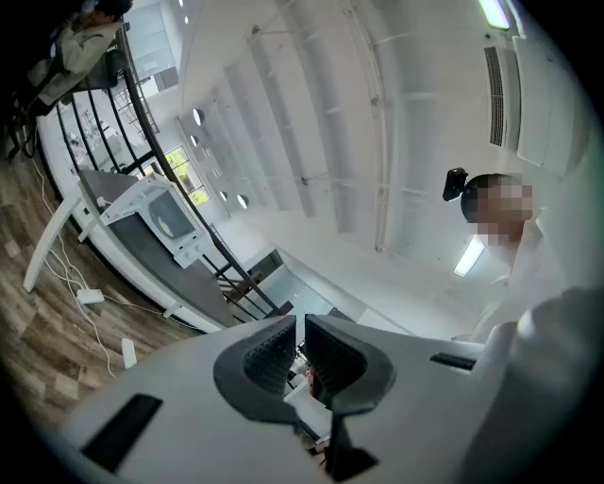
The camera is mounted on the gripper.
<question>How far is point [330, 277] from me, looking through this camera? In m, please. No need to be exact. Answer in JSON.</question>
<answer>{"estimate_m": 3.16}</answer>
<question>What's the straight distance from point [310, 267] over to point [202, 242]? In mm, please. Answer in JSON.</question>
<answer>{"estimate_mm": 2919}</answer>
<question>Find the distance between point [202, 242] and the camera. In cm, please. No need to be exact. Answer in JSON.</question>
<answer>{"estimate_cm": 79}</answer>
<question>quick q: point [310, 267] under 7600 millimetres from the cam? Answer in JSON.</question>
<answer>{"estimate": true}</answer>
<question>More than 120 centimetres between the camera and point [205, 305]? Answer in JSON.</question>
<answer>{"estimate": false}</answer>
